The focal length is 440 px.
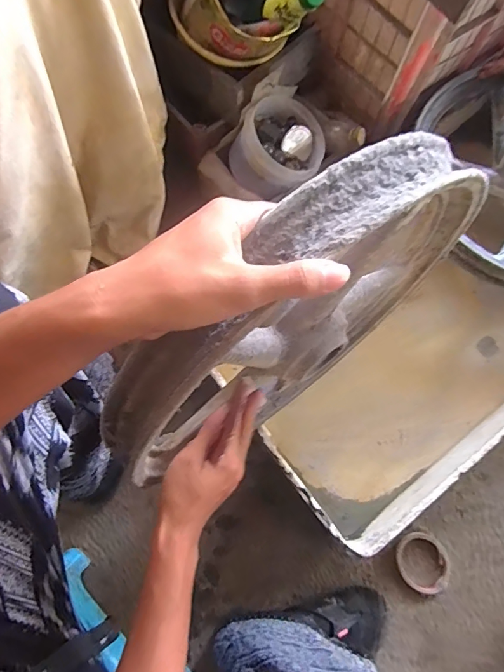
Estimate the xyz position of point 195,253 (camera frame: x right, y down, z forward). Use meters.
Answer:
(-0.032, -0.047, 0.249)

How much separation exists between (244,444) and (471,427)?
485 millimetres

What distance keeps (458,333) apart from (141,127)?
63.9cm

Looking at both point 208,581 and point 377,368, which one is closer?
point 208,581

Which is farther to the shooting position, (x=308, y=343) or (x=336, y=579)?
(x=336, y=579)

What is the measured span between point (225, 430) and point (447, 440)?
0.486 m

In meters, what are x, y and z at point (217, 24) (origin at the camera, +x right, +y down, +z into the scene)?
(-0.052, -0.471, 0.666)

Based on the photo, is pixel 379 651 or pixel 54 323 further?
pixel 379 651

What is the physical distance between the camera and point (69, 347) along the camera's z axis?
250mm

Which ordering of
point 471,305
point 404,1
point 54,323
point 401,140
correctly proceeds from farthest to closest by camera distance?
point 471,305, point 404,1, point 401,140, point 54,323

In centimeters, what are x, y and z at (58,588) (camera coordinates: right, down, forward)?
(-19.2, 24.9, 43.5)

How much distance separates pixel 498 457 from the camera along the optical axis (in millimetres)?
794

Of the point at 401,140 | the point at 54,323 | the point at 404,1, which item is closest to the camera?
the point at 54,323

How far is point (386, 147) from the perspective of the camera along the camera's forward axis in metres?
0.311

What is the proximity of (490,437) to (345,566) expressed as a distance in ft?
1.035

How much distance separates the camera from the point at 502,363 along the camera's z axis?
81.1cm

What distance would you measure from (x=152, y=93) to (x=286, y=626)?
815mm

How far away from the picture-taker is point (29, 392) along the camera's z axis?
0.273 m

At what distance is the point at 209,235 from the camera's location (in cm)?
25.4

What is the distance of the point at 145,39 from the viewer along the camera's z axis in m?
0.610

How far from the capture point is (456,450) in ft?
2.372

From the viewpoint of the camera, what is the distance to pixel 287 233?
285mm

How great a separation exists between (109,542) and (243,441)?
40.9 centimetres
